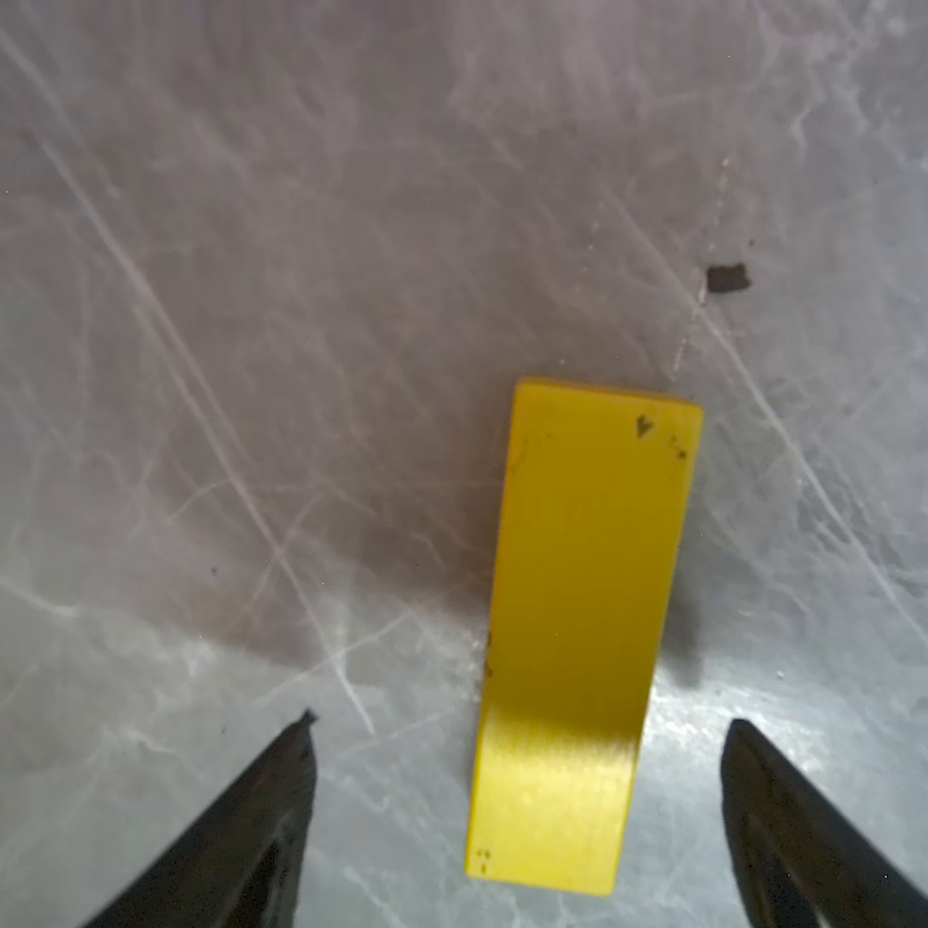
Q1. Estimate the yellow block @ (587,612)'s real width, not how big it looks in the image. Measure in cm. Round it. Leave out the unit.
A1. 3

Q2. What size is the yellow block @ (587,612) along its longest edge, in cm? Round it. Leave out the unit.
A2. 9

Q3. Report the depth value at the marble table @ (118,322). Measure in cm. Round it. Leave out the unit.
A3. 9

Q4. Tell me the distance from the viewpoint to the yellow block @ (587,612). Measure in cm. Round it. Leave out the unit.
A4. 9

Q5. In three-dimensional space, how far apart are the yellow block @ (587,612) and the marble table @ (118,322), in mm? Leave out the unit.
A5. 96

